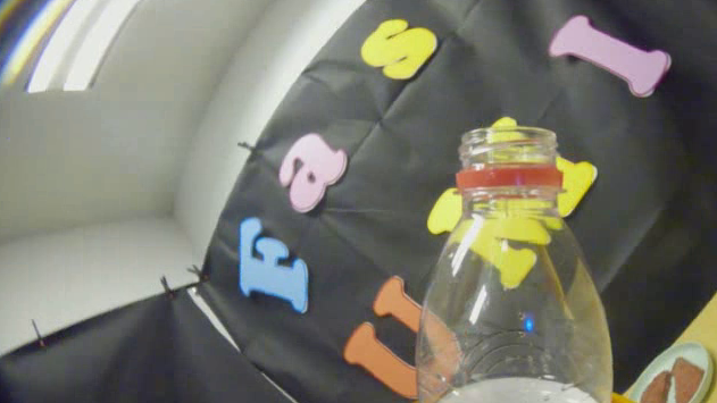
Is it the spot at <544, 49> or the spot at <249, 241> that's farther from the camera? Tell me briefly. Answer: The spot at <249, 241> is deeper.
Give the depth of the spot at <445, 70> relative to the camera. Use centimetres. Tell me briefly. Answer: 96.9 cm or so.
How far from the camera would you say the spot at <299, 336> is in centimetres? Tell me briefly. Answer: It's roughly 108.3 cm from the lens.
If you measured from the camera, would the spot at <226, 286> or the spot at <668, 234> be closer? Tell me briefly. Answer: That would be the spot at <668, 234>.
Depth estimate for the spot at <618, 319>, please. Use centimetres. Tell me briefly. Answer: Roughly 57.4 cm.
